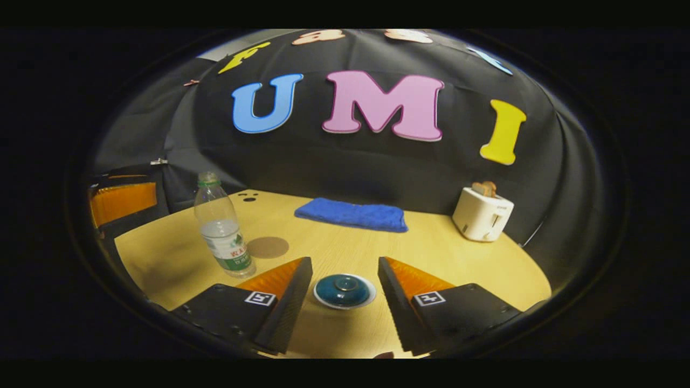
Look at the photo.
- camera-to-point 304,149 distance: 0.532 meters.
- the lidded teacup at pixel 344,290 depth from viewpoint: 0.186 meters.
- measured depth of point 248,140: 0.539 meters.
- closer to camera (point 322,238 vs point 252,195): Point 322,238.
